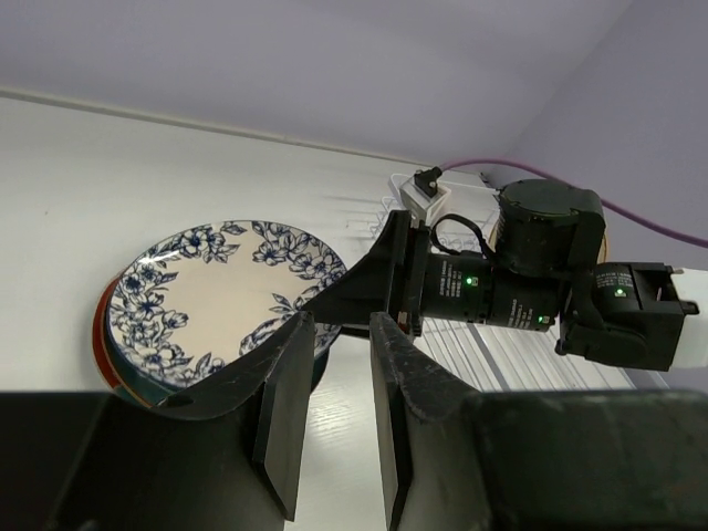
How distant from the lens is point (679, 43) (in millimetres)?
730

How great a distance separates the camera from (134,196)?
0.516 metres

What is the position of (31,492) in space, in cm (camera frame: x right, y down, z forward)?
(-2.3, 1.5, 3.0)

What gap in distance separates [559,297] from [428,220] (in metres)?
0.138

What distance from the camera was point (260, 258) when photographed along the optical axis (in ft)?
1.566

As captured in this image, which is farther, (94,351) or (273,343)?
(94,351)

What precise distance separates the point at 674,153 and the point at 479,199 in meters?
0.354

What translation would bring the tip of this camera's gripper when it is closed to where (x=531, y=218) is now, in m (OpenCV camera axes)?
(0.117, -0.050, 0.124)

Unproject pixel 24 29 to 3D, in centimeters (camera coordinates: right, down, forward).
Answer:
(-40.8, -29.8, 52.8)

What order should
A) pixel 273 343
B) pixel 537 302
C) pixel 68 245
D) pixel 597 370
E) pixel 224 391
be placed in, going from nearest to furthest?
pixel 224 391
pixel 273 343
pixel 537 302
pixel 68 245
pixel 597 370

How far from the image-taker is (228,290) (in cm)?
45.7

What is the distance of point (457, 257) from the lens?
0.337m

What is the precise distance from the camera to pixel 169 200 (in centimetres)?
53.8

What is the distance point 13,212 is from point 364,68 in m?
0.547

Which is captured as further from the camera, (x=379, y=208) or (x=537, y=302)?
(x=379, y=208)

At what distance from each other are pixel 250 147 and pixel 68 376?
445 mm

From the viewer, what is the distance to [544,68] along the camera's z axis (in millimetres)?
861

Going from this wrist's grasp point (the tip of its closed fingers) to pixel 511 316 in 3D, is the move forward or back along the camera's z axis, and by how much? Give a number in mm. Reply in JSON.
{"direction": "forward", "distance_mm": 165}

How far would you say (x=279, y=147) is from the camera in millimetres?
729

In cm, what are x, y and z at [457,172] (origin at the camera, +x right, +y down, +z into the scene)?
(23.1, -22.9, 99.4)

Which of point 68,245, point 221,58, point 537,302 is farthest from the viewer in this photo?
point 221,58

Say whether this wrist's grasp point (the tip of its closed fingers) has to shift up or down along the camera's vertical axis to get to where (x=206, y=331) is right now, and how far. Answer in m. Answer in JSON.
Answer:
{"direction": "down", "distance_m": 0.041}

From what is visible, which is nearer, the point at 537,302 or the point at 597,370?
the point at 537,302

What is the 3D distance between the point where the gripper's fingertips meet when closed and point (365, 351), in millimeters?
385

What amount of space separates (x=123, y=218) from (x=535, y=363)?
0.606 m

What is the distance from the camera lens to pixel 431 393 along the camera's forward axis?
78mm

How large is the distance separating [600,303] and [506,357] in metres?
0.358
